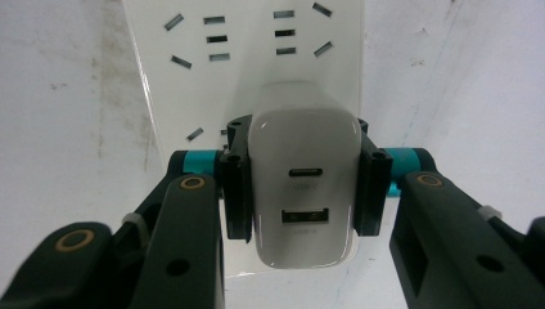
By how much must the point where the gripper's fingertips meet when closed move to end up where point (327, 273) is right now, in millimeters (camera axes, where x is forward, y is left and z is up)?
(75, -28, -74)

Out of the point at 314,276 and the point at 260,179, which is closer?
the point at 260,179

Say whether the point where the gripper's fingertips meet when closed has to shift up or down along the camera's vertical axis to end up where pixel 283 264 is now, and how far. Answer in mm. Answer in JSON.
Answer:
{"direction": "down", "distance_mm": 26}

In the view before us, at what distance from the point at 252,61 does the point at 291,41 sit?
1.6cm

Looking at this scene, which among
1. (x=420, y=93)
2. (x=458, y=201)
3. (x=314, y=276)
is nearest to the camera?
(x=458, y=201)

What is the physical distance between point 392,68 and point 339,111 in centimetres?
9.0

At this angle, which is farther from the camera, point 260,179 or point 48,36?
point 48,36

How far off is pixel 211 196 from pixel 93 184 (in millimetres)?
121

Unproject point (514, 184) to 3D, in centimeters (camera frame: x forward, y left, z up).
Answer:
(17.4, -15.2, -1.9)

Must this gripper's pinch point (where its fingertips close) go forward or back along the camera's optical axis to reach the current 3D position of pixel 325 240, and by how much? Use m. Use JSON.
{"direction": "back", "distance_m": 0.034}

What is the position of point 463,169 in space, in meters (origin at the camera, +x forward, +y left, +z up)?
(0.167, -0.115, -0.009)

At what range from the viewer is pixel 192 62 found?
10.5 cm

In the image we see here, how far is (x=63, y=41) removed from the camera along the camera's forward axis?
124 millimetres

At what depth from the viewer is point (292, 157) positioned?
0.236 feet

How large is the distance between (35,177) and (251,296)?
0.146m

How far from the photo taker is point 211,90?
0.357 feet

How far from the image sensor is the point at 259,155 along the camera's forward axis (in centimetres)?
7.2

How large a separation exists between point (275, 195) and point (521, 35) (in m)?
0.159

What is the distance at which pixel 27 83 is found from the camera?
0.129 metres

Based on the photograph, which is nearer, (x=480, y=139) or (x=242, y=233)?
(x=242, y=233)

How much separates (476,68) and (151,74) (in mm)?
159

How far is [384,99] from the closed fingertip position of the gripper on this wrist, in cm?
7.1

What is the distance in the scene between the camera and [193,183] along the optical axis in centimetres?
6.8

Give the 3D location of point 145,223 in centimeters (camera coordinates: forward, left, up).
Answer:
(6.4, 2.9, -1.6)

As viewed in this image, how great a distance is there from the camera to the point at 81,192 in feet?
0.496

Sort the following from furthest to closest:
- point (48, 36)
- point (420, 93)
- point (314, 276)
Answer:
point (314, 276) → point (420, 93) → point (48, 36)

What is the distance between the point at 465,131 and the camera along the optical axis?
158 millimetres
